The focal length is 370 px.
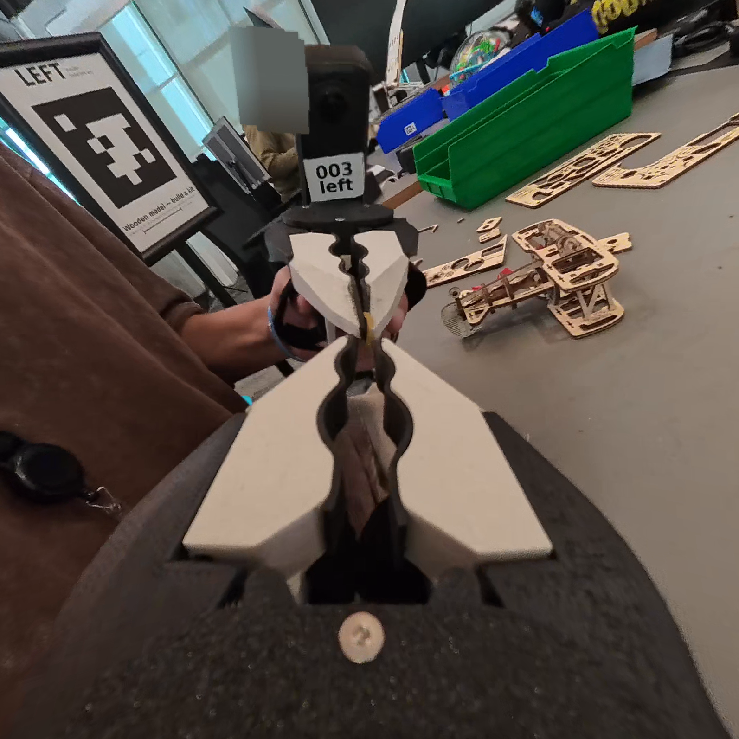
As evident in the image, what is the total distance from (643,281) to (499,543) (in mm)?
318

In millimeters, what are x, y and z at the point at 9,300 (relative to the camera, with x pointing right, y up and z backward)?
(-201, 38, -209)

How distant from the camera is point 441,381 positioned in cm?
10.8

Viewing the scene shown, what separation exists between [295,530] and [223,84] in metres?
5.794

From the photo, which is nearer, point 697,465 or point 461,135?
point 697,465

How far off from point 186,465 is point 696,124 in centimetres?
63.7

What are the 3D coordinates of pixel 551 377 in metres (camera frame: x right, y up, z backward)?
(0.131, -0.007, -0.270)

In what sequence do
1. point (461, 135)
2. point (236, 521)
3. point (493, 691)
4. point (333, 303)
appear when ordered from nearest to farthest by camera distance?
point (493, 691), point (236, 521), point (333, 303), point (461, 135)

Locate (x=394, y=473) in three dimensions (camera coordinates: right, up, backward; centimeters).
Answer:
(0.5, -2.2, -7.8)

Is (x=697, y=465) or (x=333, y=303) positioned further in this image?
(x=697, y=465)

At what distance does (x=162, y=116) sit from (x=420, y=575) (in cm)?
594.0

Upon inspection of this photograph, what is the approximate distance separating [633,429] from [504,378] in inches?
3.79

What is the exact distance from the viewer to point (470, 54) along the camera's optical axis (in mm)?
1130

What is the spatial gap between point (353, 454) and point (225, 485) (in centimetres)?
25.5

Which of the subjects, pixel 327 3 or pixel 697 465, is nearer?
pixel 697 465

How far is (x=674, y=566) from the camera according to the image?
0.157 m

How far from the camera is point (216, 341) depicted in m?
0.346

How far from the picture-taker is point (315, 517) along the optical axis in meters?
0.069

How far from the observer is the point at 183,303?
0.381 m

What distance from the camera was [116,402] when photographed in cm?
23.5

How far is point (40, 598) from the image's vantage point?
171mm

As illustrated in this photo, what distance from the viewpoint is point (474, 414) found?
95 mm

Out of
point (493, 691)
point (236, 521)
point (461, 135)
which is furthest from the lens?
point (461, 135)
